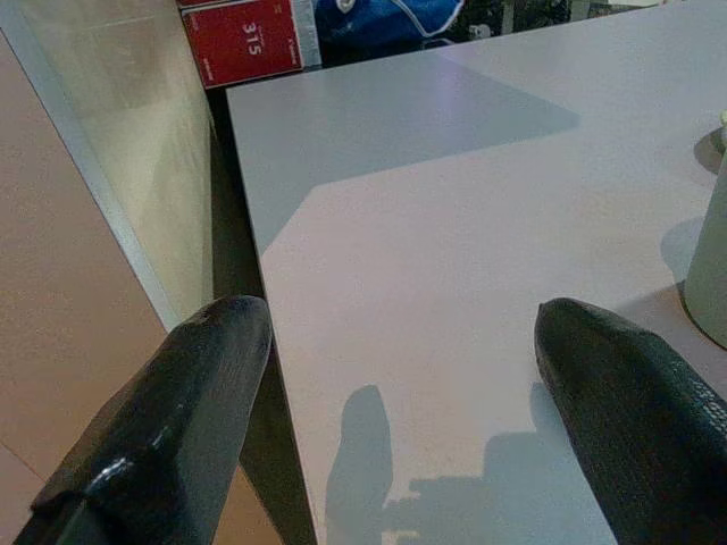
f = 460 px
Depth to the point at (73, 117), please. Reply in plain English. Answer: In this image, the depth of the point at (73, 117) is roughly 173 mm.
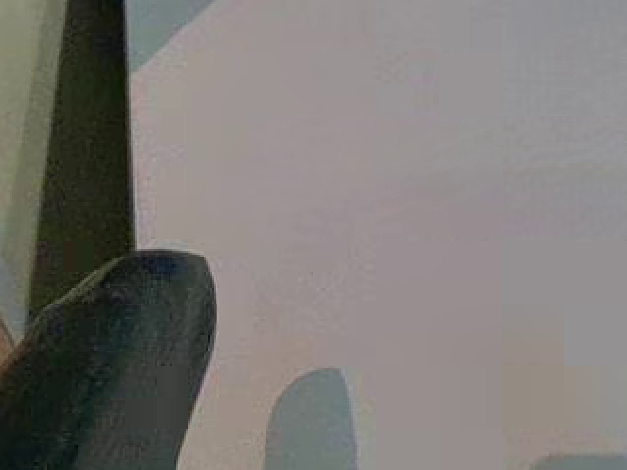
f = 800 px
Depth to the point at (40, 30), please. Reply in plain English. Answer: In this image, the depth of the point at (40, 30) is roughly 350 mm.
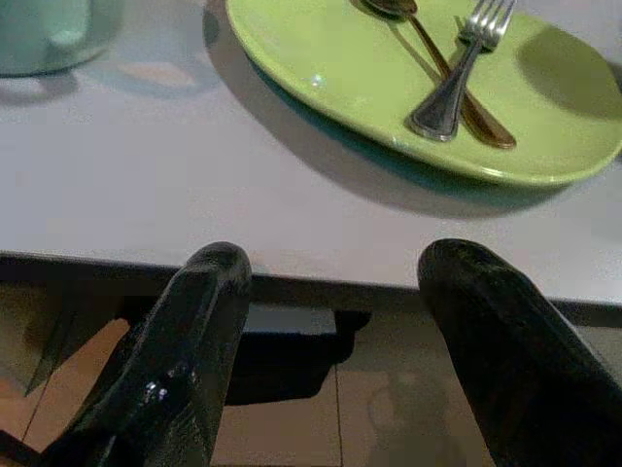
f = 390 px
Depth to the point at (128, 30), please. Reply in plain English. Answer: In this image, the depth of the point at (128, 30) is roughly 202 mm.
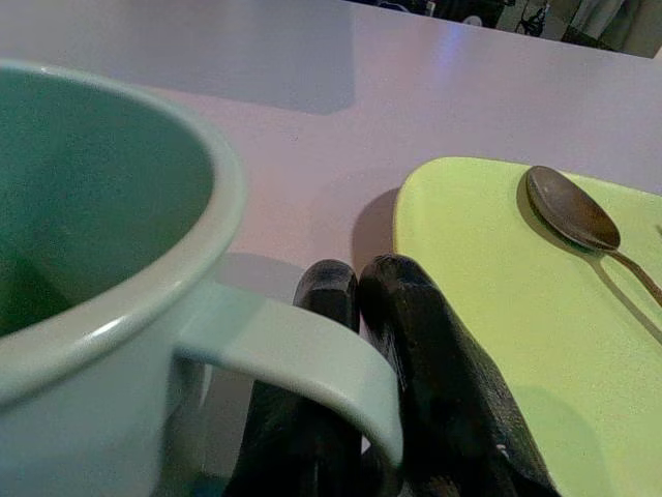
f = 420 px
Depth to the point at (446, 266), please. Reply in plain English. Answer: In this image, the depth of the point at (446, 266) is roughly 167 mm.
